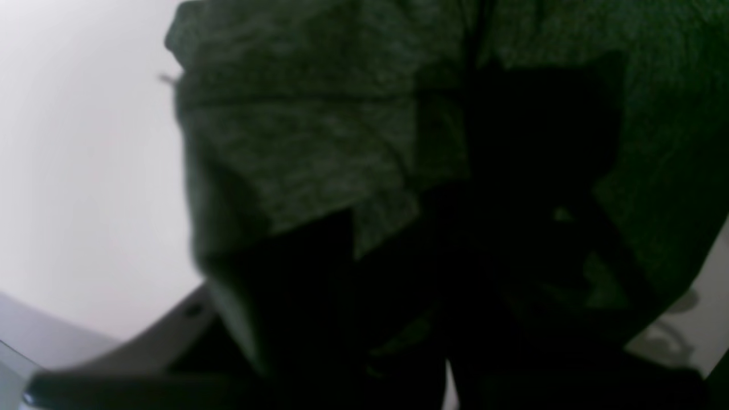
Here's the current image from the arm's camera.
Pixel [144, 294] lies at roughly 22 cm from the camera.
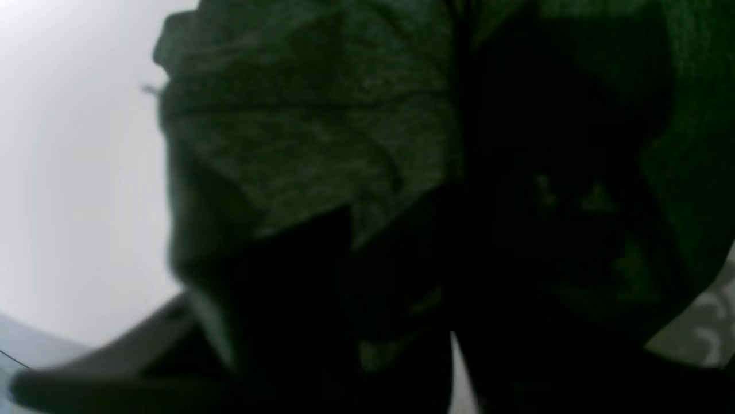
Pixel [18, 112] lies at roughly 16 cm from the camera.
